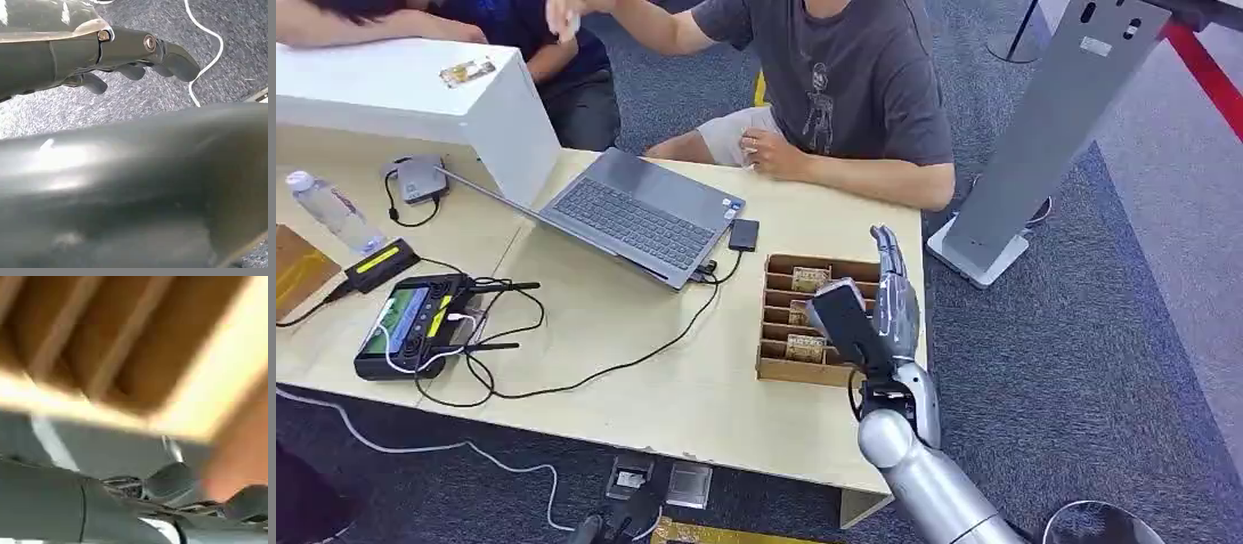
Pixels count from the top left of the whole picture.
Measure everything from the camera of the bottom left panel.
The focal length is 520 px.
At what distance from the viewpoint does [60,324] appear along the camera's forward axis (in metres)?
0.255

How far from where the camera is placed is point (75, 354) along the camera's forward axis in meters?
0.276

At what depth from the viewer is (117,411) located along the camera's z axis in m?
0.286

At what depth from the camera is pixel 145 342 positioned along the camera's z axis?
0.930 feet

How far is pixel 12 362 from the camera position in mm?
264
